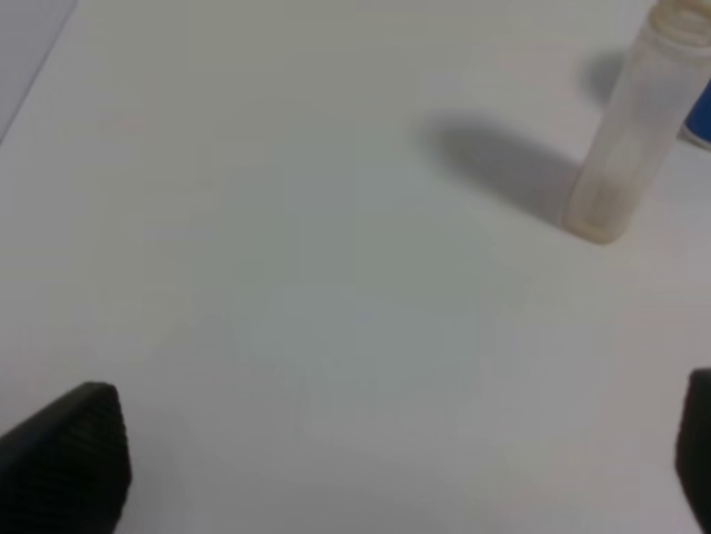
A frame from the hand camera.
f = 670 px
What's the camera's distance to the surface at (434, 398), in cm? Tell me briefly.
Its depth is about 36.3 cm.
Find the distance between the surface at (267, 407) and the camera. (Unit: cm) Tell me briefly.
Around 35.4 cm.
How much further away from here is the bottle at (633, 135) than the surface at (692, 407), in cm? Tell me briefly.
25.6 cm more distance.
